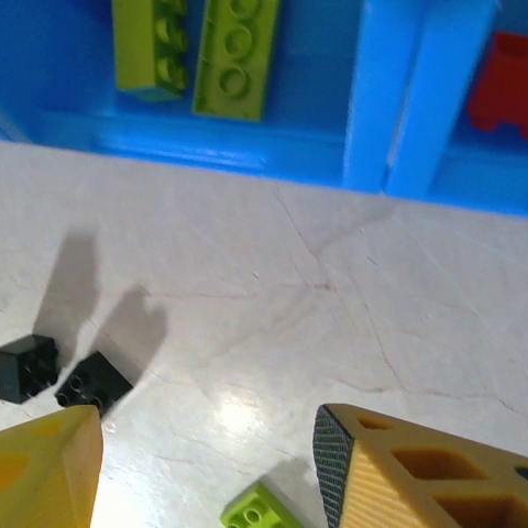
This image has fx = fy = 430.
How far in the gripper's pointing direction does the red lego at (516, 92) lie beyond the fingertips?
About 0.09 meters.
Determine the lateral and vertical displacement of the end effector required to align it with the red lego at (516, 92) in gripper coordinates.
The gripper should go 0.10 meters right and 0.06 meters up.
